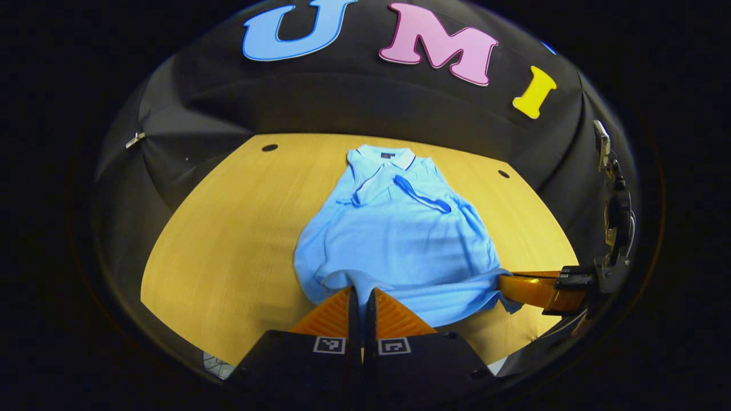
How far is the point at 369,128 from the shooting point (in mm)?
545

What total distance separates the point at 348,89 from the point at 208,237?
1.745ft

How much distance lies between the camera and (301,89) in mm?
401

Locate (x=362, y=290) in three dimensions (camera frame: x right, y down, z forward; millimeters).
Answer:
(-2, 72, 128)

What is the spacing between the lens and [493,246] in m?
0.278

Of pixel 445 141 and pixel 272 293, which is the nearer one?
pixel 272 293

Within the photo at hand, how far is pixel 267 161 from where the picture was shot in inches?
16.84

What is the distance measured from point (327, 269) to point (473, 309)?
0.193 metres

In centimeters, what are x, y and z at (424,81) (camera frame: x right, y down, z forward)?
(16.7, -40.4, 37.2)

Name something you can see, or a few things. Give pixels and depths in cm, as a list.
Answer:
- tabletop [228,228]: 26.2 cm
- shirt [394,240]: 28.5 cm

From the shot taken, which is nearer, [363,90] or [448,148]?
[363,90]

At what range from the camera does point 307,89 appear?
1.324 feet

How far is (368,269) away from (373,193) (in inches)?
6.82

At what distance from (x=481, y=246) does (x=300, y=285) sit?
0.990 feet

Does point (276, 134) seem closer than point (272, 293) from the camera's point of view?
No

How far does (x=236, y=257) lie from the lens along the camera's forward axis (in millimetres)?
225

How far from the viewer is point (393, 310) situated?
0.099 meters

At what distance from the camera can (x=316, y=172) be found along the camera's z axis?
404 mm
